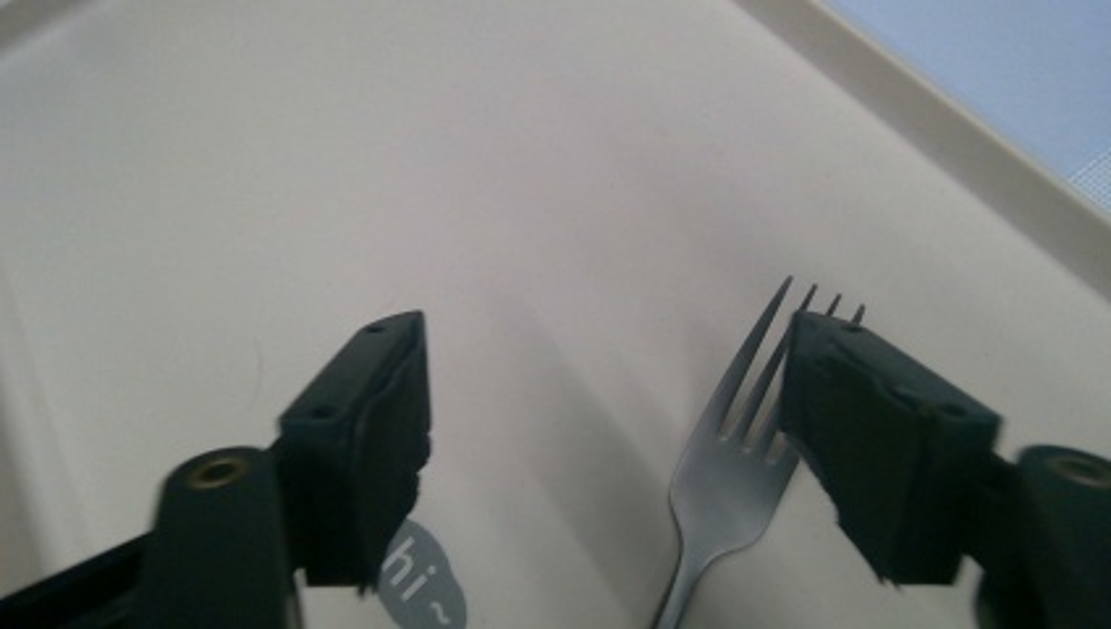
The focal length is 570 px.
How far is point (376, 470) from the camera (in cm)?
7.3
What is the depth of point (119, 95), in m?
0.207
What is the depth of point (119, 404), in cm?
16.2
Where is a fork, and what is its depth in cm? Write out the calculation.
Position in the image: (729, 478)
Edges: (690, 437), (787, 483)
Span in the image = √((787 − 690)² + (483 − 437)²) = 107 px
Real span ≈ 2.4 cm
Distance = focal length × real span / span in the image = 570 × 2.4 / 107 = 12.8 cm
